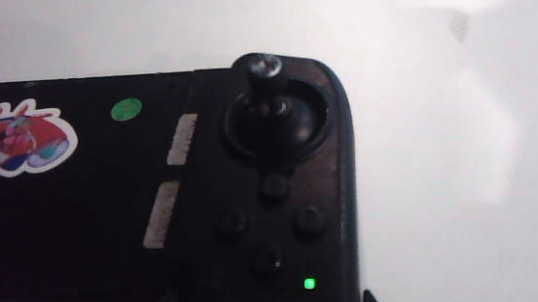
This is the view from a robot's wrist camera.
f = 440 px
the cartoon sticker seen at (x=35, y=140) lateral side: Left.
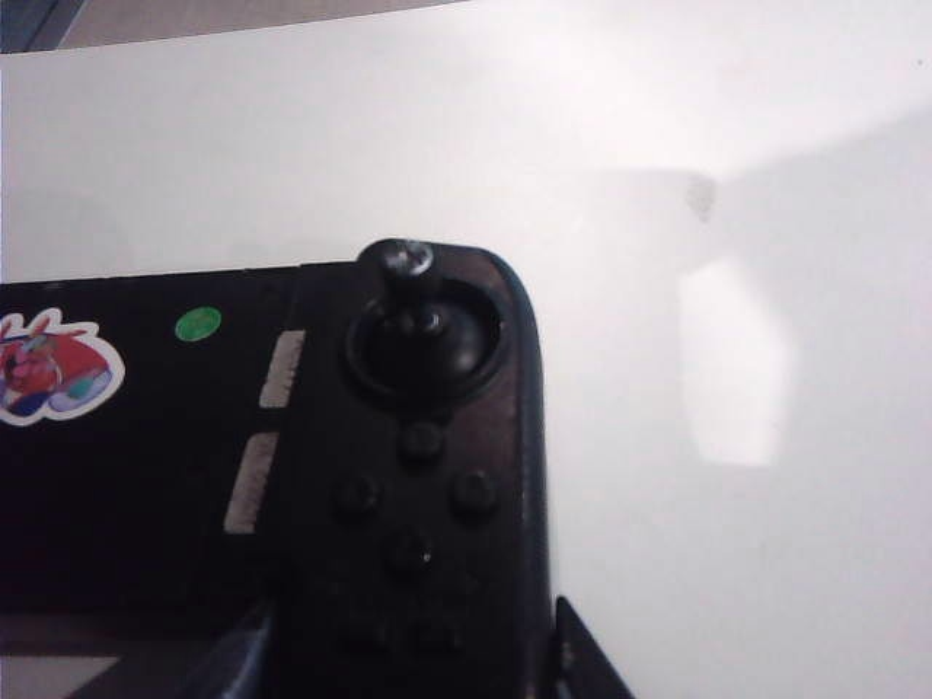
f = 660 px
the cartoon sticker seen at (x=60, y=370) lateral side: Left.
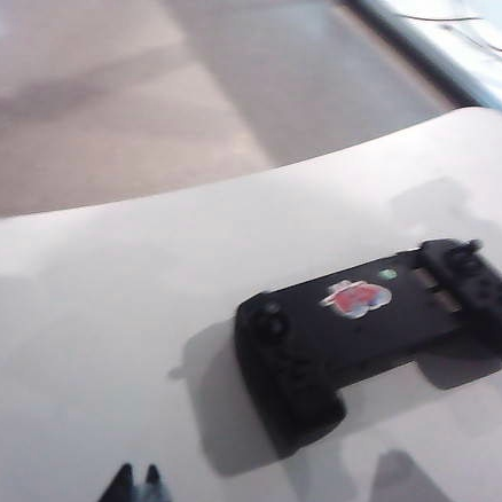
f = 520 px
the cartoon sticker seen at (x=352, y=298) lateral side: Right.
